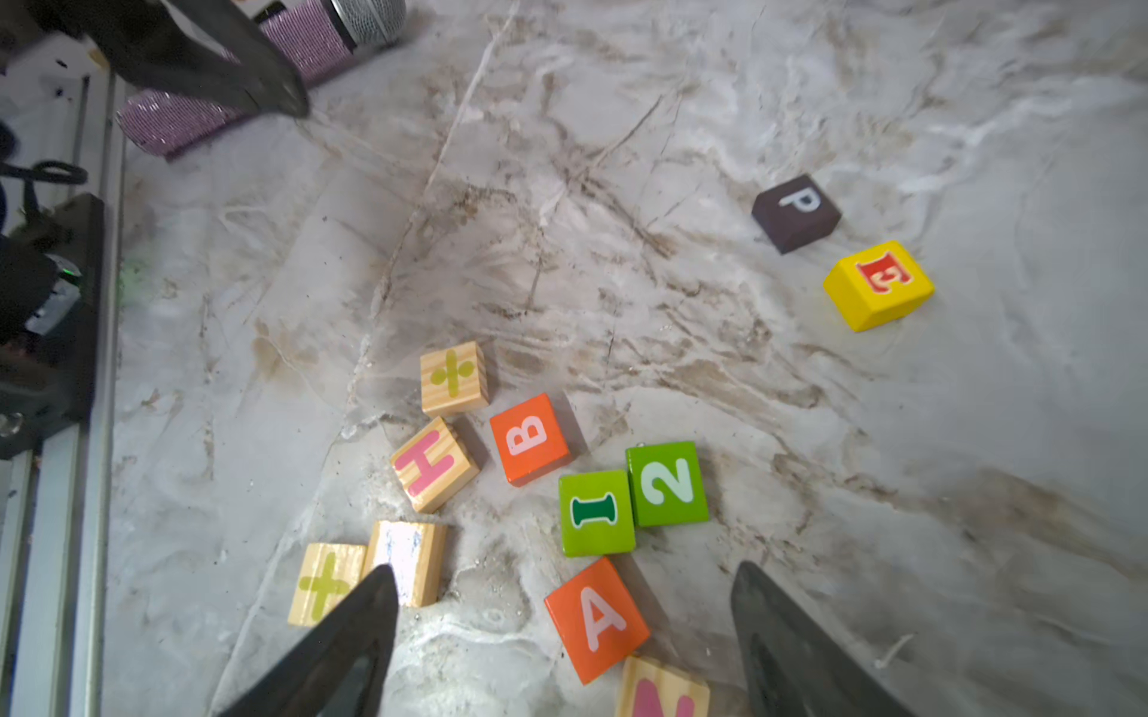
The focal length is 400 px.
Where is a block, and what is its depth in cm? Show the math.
Position in the image: (595, 616)
Endpoints: (562, 639), (632, 599)
Size in pixels = sqrt((632 - 562)^2 + (639 - 599)^2) = 81 px
Real size: about 2.9 cm
Distance = focal length * real size / size in pixels = 400 * 2.9 / 81 = 14.3 cm
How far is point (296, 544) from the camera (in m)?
0.194
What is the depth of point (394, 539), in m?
0.173
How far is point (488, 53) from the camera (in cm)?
32.4
